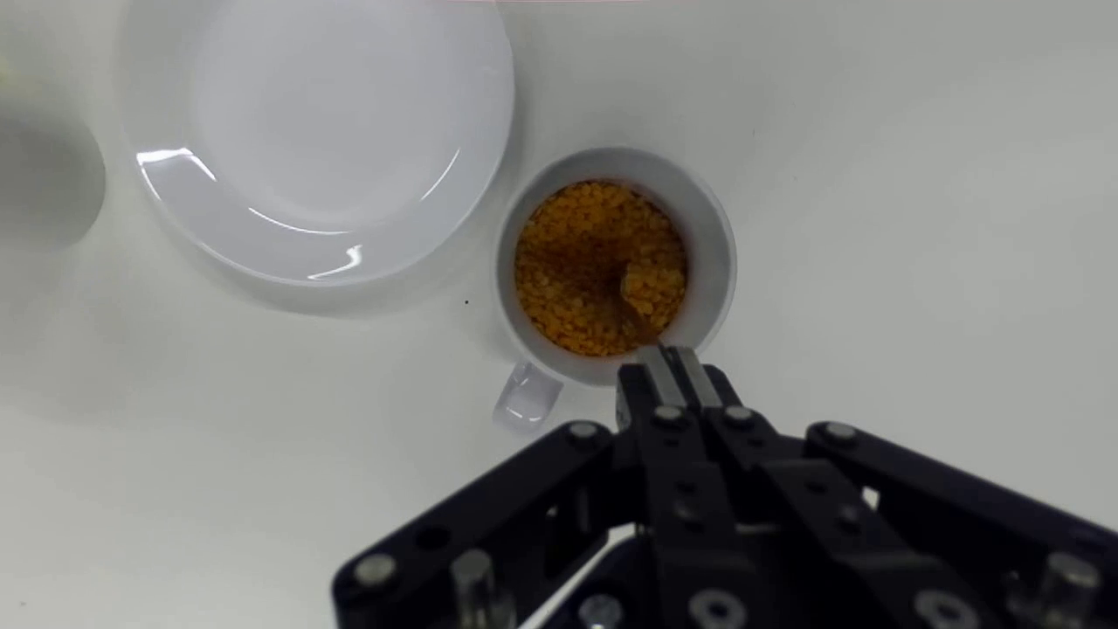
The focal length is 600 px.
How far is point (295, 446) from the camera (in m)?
0.313
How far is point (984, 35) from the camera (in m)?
0.304
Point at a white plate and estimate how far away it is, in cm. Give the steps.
Location: (316, 110)
Opposite edges: (129, 142), (506, 142)
Apparent size = 506 − 129 = 377 px
Actual size ≈ 18.3 cm
Distance = focal length × actual size / apparent size = 600 × 18.3 / 377 = 29.1 cm
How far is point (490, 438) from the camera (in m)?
0.315
